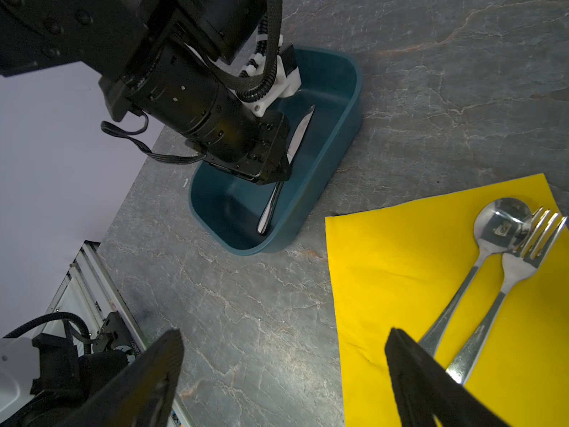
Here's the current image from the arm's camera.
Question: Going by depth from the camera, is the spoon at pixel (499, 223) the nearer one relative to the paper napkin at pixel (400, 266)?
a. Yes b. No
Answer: a. Yes

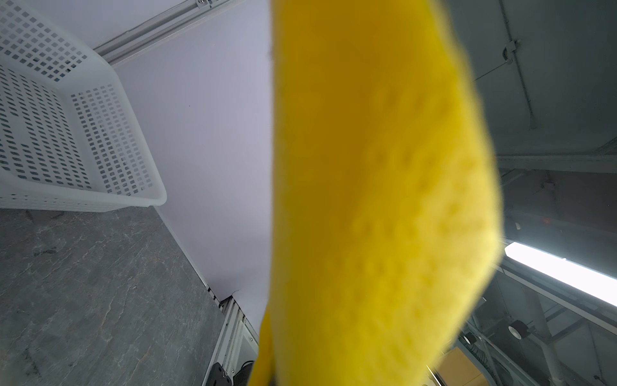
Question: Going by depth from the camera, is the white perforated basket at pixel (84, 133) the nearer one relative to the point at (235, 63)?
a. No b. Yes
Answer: b. Yes

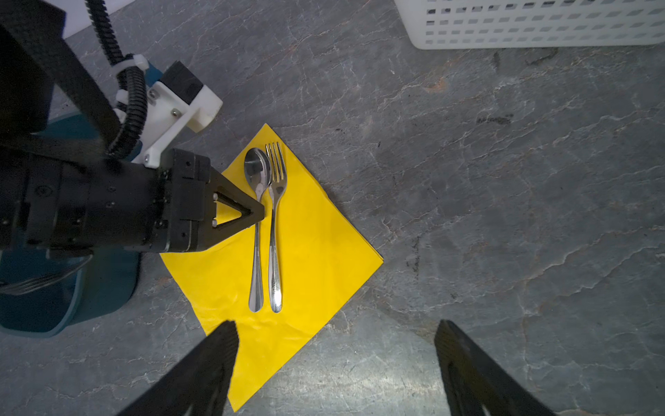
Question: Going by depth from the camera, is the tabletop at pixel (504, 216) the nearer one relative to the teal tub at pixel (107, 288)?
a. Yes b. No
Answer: a. Yes

